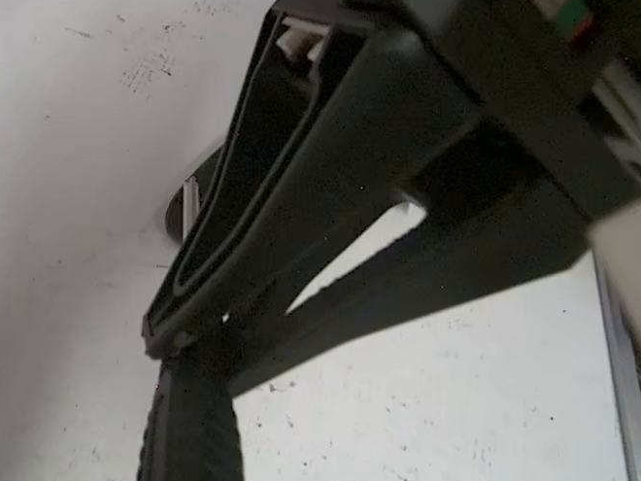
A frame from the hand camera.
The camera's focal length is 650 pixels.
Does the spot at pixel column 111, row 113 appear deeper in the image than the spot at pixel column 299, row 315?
Yes
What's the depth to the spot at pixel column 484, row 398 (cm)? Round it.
Approximately 34 cm
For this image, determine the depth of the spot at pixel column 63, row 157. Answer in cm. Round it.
Approximately 35 cm
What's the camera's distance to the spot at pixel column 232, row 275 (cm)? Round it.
Approximately 12 cm
